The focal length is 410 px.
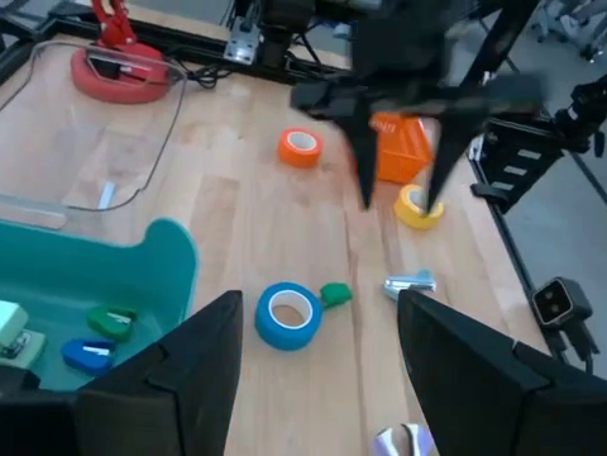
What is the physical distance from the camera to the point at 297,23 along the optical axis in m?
0.69

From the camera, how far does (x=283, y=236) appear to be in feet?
1.57

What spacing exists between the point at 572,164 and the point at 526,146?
2.26 m

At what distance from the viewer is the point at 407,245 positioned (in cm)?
52.4

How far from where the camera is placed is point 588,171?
2599 millimetres

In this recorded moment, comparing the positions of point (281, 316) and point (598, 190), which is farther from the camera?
point (598, 190)

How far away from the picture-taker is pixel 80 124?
520 mm

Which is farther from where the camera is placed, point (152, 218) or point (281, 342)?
point (152, 218)

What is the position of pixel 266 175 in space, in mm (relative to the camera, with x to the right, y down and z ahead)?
(-51, -70, 545)

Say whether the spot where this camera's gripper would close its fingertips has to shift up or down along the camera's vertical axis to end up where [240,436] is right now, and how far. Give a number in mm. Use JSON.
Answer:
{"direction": "down", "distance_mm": 144}

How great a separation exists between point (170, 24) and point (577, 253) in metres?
2.09

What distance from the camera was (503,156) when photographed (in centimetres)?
82.2

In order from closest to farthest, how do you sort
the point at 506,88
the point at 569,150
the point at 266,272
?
the point at 506,88, the point at 266,272, the point at 569,150

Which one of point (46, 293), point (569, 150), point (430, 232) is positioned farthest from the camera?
point (569, 150)

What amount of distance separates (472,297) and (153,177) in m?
0.41

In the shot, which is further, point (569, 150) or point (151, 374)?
point (569, 150)

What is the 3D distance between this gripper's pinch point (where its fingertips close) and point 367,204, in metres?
0.23

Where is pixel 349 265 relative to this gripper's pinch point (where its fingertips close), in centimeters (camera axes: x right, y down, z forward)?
(4.8, 2.3, 36.6)

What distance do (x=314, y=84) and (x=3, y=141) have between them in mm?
392

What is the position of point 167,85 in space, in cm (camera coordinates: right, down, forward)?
(-20.4, -21.3, 60.3)

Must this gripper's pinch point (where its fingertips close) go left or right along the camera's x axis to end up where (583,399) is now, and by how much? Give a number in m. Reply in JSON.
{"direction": "right", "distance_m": 0.031}

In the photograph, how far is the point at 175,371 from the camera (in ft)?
0.20

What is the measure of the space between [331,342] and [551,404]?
0.35 m

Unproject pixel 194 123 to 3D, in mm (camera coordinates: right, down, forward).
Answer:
(-158, -150, 582)

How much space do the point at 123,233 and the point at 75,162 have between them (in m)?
0.13

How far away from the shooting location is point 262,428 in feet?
1.07

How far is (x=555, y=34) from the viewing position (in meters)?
4.14
